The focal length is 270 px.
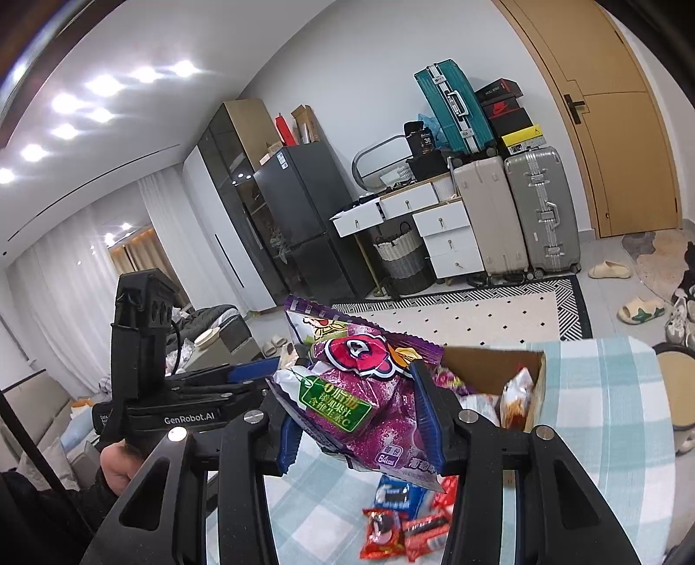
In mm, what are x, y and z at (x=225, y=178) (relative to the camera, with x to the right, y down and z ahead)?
(-1485, -1355, 2457)

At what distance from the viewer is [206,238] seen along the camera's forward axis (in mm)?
3197

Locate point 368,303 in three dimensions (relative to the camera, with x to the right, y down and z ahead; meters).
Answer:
(0.068, 0.018, 2.220)

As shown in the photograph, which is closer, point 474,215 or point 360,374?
point 360,374

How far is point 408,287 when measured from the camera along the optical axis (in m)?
1.998

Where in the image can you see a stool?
[676, 373]

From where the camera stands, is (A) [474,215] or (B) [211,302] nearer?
(A) [474,215]

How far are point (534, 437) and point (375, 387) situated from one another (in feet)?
0.199

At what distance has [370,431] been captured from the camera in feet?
0.295

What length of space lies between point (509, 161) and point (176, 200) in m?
3.795

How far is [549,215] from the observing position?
3.828ft

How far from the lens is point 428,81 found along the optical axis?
1.142m

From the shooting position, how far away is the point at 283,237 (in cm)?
239.9

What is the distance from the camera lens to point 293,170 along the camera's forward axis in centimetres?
190.4

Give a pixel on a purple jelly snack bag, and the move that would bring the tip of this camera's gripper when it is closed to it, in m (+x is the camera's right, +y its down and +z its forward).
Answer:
(361, 391), offset (-0.001, -0.003, -0.034)

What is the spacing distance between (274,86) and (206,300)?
2803 mm

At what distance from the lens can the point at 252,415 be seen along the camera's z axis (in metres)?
0.079

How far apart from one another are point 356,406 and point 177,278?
3926 mm

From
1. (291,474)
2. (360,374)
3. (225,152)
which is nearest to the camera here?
(360,374)
